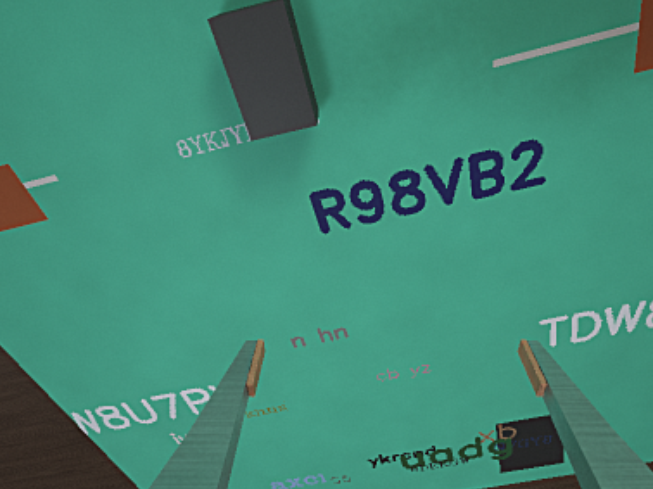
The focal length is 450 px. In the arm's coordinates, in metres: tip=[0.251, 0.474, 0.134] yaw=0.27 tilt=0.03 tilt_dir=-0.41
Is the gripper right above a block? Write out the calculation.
Block: at (266, 68)
Spot straight below the gripper: (370, 189)
Gap right in the picture ≈ -0.035 m
Gap up in the picture ≈ 0.050 m
Picture right, in the arm's axes = (cos(yaw), sin(yaw)) = (cos(0.27), sin(0.27)) = (0.964, 0.267)
Picture up, in the arm's axes = (-sin(yaw), cos(yaw)) = (-0.267, 0.964)
Move = gap right × picture right + gap up × picture up = -0.035 × (0.964, 0.267) + 0.050 × (-0.267, 0.964) = (-0.047, 0.039) m
New position = tip + move = (0.251, 0.474) + (-0.047, 0.039) = (0.204, 0.513) m
Length of the move = √((-0.047)² + 0.039²) = 0.061 m
Lined up (within 0.02 m)? 0.061 ≥ 0.02, so no
